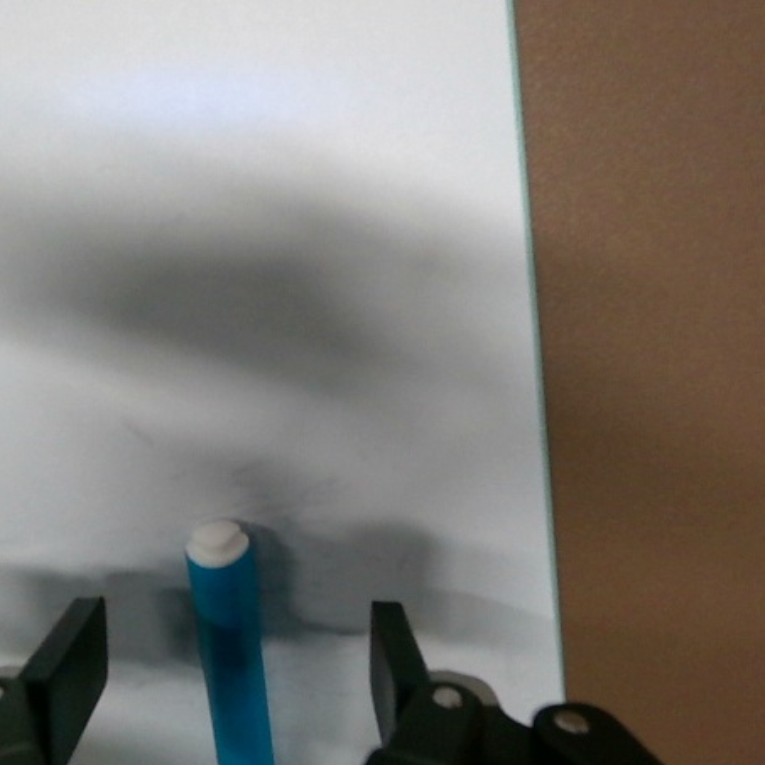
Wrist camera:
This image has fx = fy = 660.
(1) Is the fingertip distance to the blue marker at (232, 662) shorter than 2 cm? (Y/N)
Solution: Y
